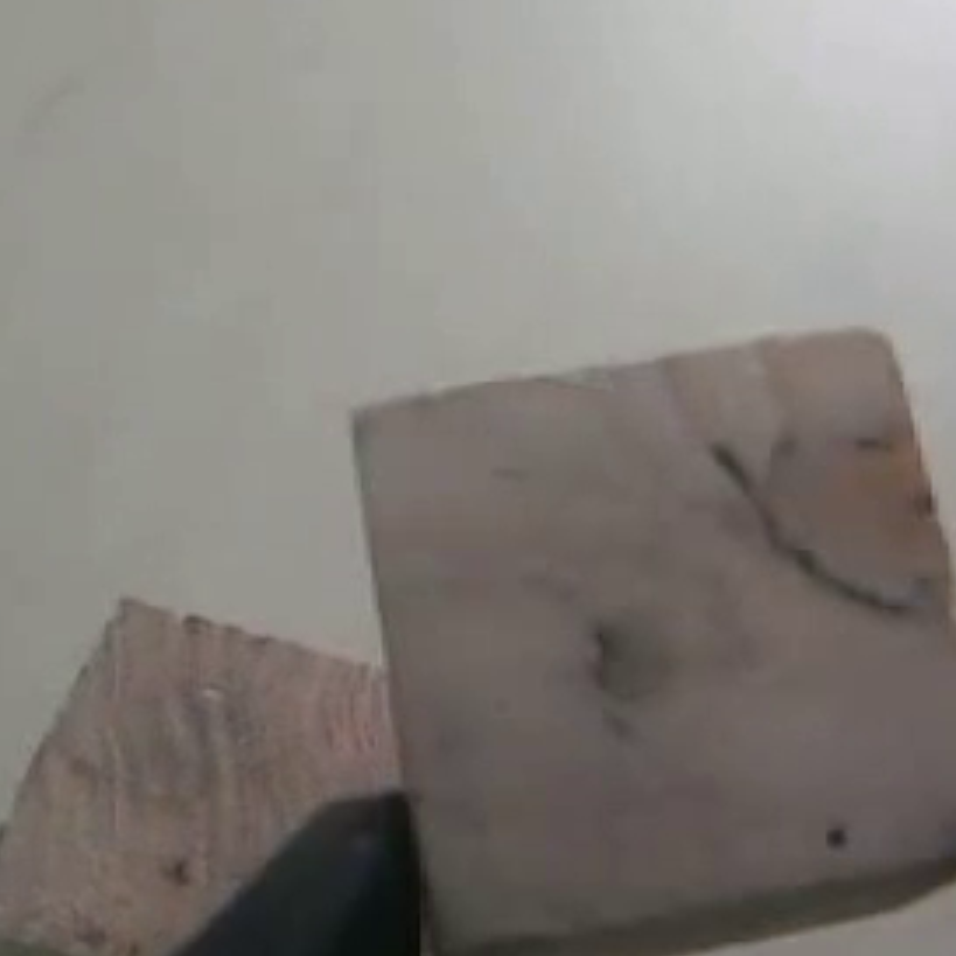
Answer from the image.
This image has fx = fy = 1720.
Q1. the small wood cube located at (695,716) broader than 20 millimeters
True or false?
A1. True

Q2. Could you estimate how far the small wood cube located at (695,716) is from the camera?
A2. 115 millimeters

